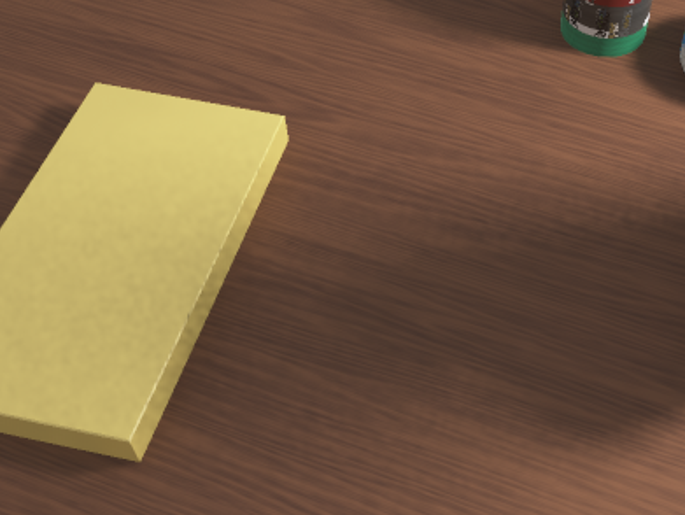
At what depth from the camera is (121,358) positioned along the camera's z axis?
1.613ft

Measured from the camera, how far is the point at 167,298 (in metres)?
0.512

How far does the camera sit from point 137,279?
521 mm

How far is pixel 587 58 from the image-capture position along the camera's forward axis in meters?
0.634

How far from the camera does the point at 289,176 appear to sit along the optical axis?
58.7 cm

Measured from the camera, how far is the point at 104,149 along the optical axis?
58.0cm

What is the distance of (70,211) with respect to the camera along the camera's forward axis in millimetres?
553

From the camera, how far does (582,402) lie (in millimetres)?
478
